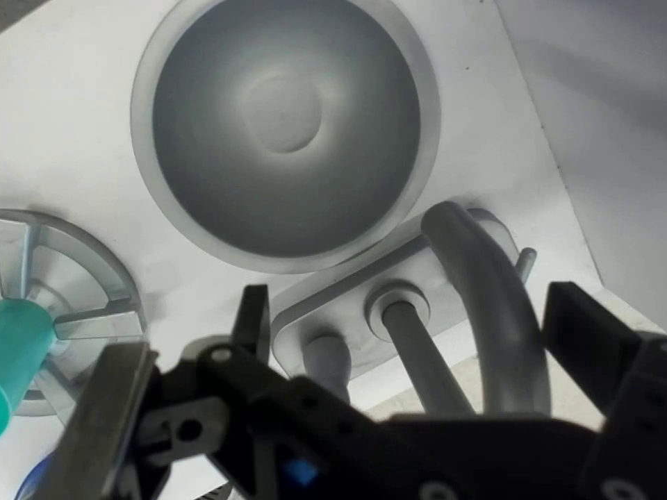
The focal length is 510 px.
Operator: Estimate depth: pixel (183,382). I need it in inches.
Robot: Around 4 inches.
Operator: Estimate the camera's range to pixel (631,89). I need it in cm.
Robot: Estimated at 18 centimetres.
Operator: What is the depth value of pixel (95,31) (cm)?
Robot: Approximately 26 centimetres.
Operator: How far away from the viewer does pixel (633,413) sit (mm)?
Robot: The depth is 89 millimetres.
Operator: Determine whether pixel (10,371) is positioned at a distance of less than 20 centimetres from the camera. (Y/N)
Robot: N
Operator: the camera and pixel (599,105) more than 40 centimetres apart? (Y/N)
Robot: N
